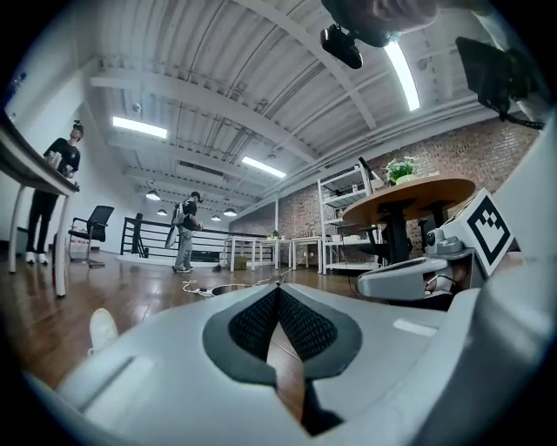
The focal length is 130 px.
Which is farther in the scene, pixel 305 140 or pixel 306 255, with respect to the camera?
pixel 306 255

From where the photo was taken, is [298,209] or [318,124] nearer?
[318,124]

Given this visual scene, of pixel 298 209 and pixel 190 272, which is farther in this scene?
pixel 298 209

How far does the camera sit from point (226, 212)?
5179mm

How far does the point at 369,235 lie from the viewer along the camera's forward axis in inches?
51.83

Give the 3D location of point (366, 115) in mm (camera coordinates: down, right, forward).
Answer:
(-1866, 1591, 1690)

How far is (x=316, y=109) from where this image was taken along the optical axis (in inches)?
78.86

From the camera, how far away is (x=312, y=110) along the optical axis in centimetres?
203.2

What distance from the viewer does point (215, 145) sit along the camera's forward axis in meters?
2.915

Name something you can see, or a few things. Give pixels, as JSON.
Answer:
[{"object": "brick wall", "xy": [457, 149]}, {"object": "round wooden table", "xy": [409, 194]}, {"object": "white beamed ceiling", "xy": [218, 79]}]

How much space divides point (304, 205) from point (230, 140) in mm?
2686

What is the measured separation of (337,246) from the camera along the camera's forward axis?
2830 millimetres

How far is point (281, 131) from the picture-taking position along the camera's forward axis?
2467 millimetres

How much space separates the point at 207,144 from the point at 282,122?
76.70 inches

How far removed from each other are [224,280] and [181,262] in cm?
100.9

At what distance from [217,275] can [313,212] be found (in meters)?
2.811

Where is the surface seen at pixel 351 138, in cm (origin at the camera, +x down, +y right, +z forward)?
(-196.4, 176.4, 259.7)

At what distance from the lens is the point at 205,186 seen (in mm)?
4847
